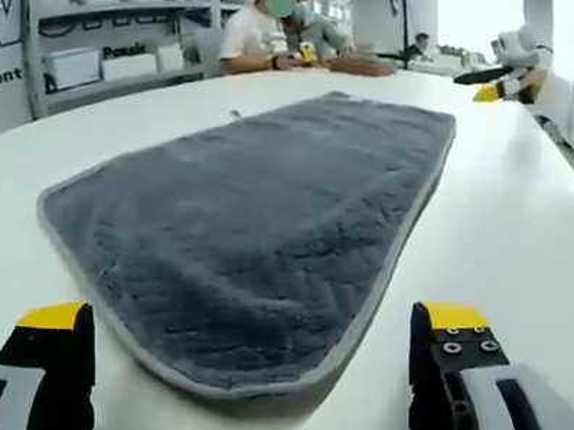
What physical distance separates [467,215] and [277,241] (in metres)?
0.192

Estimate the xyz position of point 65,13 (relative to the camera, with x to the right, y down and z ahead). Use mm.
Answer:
(-1338, -1199, 1194)

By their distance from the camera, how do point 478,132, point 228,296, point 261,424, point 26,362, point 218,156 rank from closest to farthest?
point 26,362, point 261,424, point 228,296, point 218,156, point 478,132

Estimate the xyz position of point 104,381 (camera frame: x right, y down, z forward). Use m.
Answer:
(-0.087, 0.089, 0.118)

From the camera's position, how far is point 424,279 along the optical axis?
0.640 feet

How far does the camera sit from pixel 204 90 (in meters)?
0.851

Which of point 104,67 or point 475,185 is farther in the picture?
point 104,67

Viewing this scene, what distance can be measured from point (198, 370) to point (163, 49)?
2.654 metres

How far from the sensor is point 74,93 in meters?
1.533

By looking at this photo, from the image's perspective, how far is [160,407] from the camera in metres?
0.114

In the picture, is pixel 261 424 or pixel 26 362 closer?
pixel 26 362

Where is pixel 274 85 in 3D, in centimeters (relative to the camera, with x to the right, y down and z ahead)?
(-3.3, -40.5, 90.5)

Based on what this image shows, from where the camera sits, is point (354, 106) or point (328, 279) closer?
point (328, 279)

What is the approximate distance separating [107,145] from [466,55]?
415.3 cm

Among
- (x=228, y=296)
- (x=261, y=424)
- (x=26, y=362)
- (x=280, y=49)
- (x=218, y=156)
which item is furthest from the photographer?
(x=280, y=49)

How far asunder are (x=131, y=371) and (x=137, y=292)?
4.9 centimetres

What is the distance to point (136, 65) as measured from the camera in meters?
1.960

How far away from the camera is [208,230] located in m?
0.220

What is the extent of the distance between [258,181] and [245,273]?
132 millimetres

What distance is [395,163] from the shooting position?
1.134 feet

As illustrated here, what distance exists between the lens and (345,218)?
242 mm

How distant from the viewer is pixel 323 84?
97.0 cm

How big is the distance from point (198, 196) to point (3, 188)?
0.292 meters
